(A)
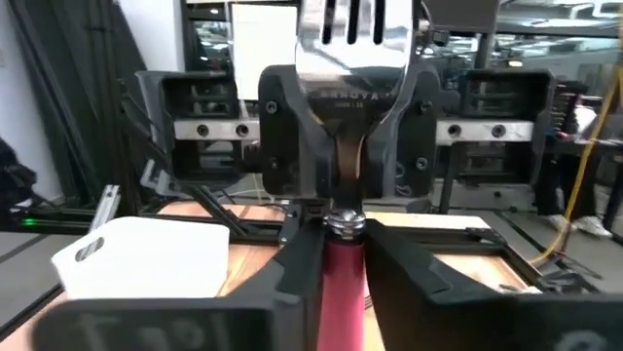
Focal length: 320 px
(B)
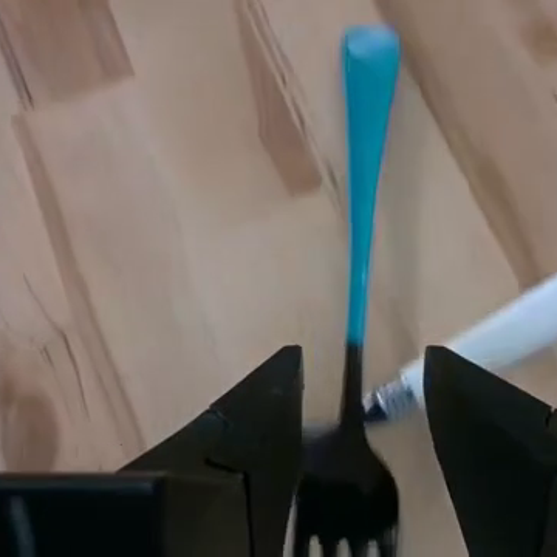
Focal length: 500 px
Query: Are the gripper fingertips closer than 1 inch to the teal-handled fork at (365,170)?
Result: No
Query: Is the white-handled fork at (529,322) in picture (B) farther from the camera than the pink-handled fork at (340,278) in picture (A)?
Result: Yes
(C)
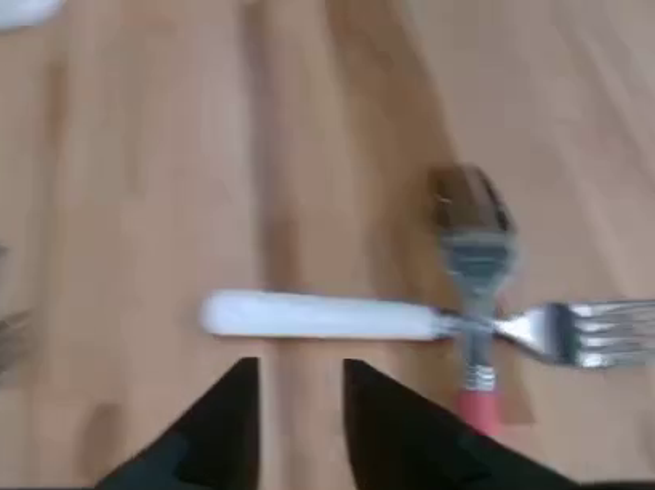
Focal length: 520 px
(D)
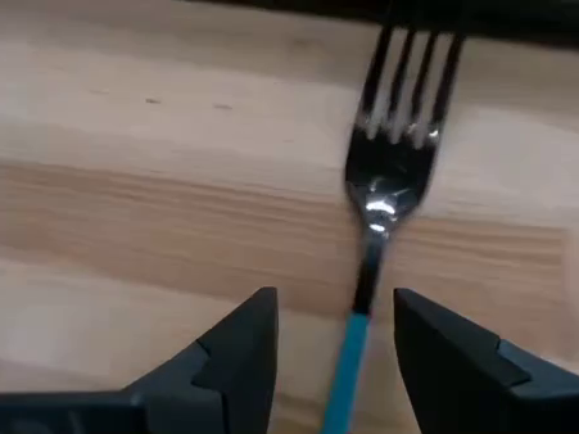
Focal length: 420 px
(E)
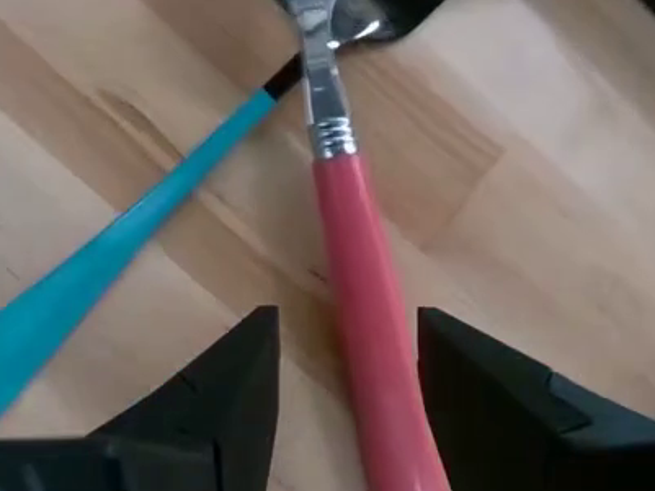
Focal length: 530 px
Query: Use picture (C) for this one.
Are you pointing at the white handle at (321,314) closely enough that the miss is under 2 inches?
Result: Yes
